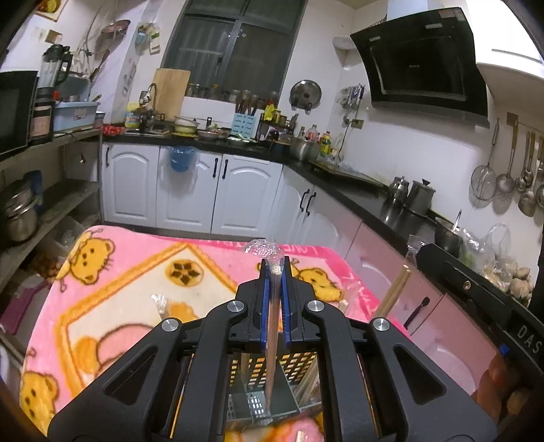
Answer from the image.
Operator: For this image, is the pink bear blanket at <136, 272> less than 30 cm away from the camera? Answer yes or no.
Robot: no
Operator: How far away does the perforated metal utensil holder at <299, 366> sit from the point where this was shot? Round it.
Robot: 22 cm
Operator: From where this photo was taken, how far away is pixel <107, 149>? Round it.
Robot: 99 cm
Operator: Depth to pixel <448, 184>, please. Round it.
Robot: 78 cm
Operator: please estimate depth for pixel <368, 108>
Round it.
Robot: 137 cm
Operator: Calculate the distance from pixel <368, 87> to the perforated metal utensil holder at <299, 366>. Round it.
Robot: 185 cm
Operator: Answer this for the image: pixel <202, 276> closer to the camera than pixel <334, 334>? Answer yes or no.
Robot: no
